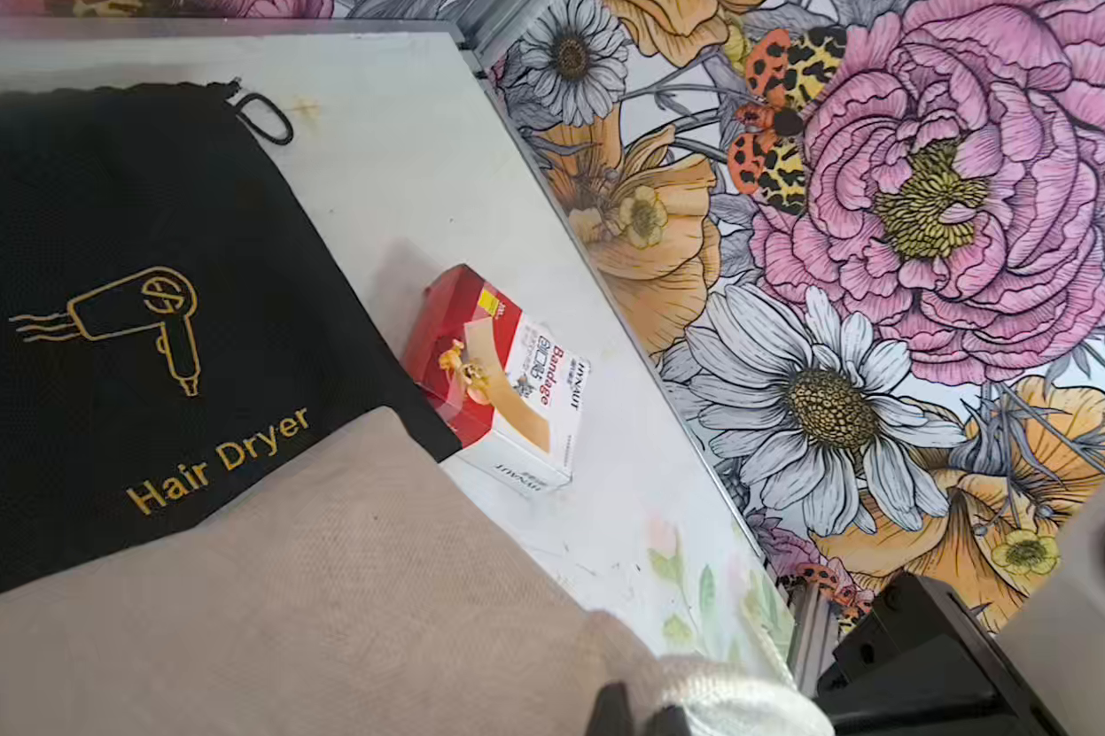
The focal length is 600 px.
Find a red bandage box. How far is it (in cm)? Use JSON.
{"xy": [498, 375], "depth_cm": 42.4}
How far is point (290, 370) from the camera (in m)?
0.34
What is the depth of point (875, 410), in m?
0.66
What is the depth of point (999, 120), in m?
0.51
